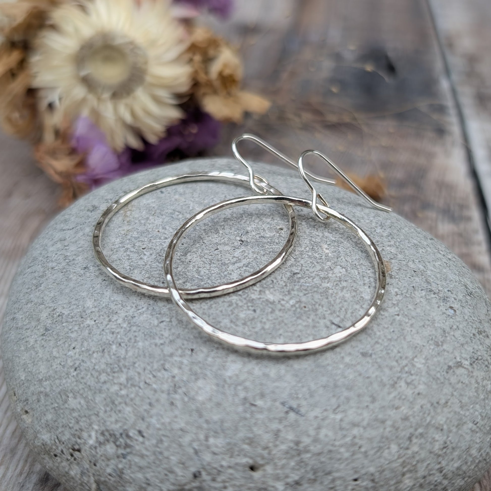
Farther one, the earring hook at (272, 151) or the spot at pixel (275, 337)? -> earring hook at (272, 151)
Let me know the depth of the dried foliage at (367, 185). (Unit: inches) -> 8.0
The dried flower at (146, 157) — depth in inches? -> 8.3
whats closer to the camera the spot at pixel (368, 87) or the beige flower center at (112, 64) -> beige flower center at (112, 64)
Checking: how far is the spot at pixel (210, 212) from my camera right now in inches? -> 6.3
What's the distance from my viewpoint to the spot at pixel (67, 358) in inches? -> 5.6
